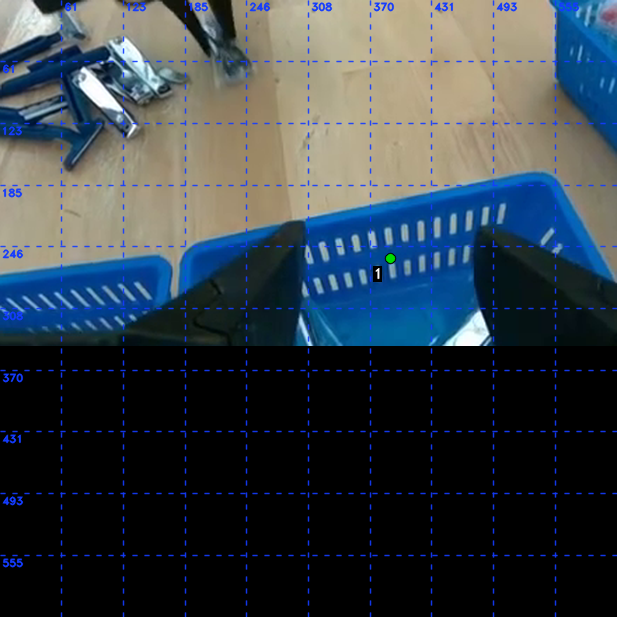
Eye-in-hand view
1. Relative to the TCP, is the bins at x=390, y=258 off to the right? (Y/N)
Y
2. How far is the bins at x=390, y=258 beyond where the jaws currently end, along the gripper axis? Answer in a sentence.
Only counting the approach direction, the bins at x=390, y=258 are forward of the fingertip plane by 7.9 cm.
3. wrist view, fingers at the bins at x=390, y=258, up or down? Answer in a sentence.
In this camera frame, the fingers aim at the bins at x=390, y=258 once they move down.
